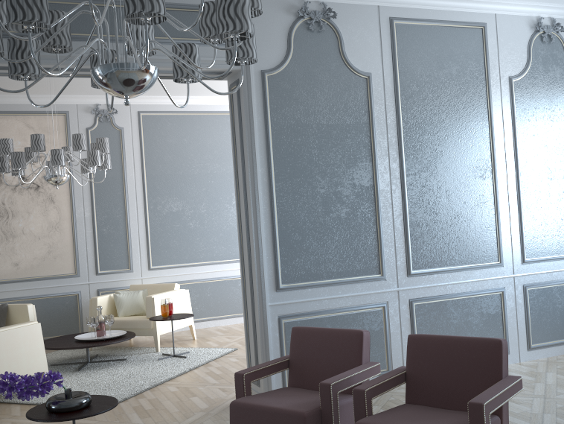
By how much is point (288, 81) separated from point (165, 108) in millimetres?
3675

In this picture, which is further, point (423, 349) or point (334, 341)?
point (334, 341)

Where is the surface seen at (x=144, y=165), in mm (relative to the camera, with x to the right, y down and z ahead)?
(-1587, -541, 7630)

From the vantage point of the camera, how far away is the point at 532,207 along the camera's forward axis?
201 inches

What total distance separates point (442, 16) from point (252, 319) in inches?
102

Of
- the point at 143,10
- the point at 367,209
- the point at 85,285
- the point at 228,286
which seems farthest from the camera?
the point at 228,286

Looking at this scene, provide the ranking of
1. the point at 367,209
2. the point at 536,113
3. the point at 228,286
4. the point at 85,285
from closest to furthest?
1. the point at 367,209
2. the point at 536,113
3. the point at 85,285
4. the point at 228,286

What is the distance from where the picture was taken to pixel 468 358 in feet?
9.38

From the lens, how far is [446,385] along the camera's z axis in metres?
2.90

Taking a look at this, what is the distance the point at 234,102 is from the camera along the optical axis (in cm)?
444

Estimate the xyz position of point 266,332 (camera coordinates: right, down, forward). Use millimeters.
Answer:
(-104, 780, 4256)

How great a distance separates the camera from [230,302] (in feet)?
26.1

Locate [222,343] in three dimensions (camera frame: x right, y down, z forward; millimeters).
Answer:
(-605, 1339, 6728)

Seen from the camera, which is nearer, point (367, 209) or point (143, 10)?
point (143, 10)

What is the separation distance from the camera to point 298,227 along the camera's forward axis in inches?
172

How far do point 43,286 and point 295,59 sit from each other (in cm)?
426

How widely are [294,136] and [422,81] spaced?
1106mm

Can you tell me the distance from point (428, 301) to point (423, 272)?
0.70 ft

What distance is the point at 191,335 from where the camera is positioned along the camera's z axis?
289 inches

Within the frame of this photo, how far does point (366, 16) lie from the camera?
4.63m

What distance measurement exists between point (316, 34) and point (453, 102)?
117 centimetres

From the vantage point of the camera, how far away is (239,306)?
26.3ft
